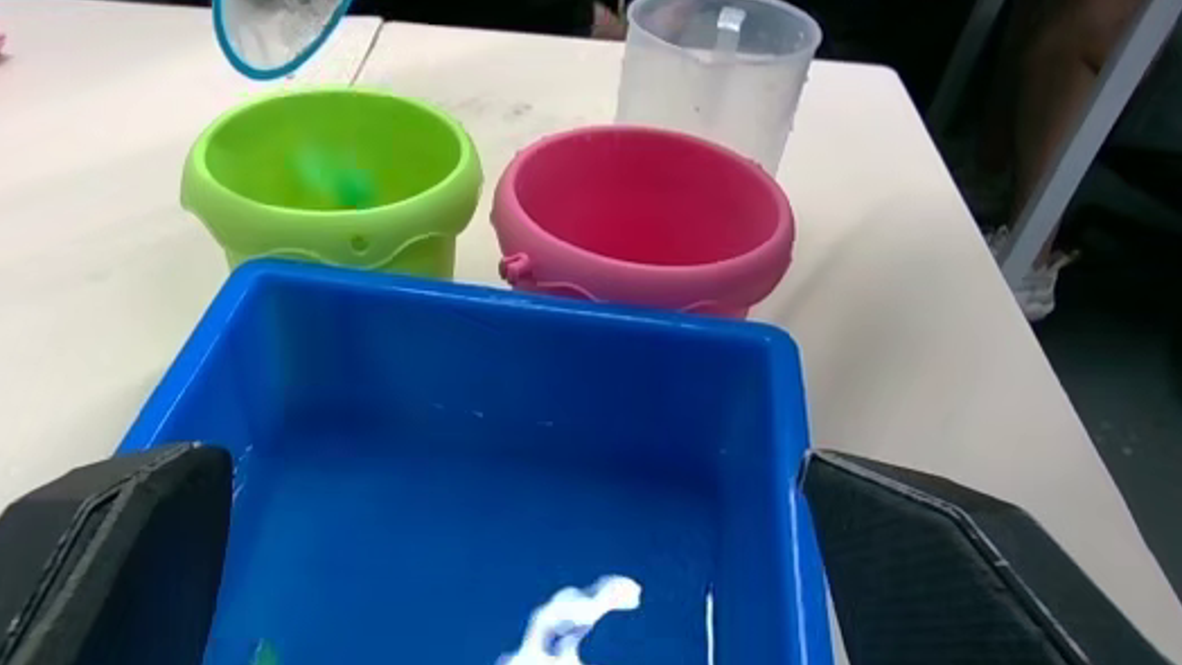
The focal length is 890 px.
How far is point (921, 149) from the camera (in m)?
0.541
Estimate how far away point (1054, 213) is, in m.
1.205
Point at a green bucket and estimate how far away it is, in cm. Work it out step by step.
Pixel: (262, 224)
Opposite edges: (184, 172), (479, 188)
Span in the image = sqrt((479 - 184)^2 + (188 - 172)^2) = 295 px
Real span ≈ 10.3 cm
Depth = focal length * real span / span in the image = 890 * 10.3 / 295 = 31.1 cm
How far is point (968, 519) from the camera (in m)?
0.072
